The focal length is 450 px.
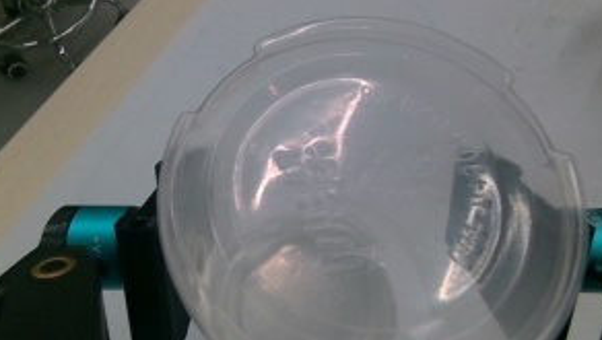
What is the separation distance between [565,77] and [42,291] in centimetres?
40.8

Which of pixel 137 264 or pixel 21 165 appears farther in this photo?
pixel 21 165

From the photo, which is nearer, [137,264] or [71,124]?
[137,264]

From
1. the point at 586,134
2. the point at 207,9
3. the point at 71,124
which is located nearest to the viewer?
the point at 586,134

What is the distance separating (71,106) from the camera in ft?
1.27

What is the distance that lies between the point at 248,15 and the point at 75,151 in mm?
191

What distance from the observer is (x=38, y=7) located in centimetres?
110.4

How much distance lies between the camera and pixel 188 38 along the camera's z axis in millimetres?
397

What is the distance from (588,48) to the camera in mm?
381

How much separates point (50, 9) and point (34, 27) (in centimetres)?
9.2

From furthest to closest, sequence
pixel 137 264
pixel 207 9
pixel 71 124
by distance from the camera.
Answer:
pixel 207 9 → pixel 71 124 → pixel 137 264

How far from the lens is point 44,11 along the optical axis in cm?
110.9

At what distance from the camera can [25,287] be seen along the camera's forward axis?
6.5 centimetres

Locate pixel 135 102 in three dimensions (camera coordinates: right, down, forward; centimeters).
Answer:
(-13.7, -5.6, 36.8)

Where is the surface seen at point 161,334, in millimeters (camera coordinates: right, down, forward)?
(-26, 31, 83)

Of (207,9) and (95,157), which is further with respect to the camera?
(207,9)

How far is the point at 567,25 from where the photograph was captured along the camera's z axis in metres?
0.39

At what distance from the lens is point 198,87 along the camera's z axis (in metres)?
0.37

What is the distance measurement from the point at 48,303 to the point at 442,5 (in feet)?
1.37

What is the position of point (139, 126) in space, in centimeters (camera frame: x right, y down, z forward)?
(-12.9, -3.5, 35.6)

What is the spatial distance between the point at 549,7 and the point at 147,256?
0.44 meters

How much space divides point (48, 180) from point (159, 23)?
17.7 cm

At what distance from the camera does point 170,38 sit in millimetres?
410
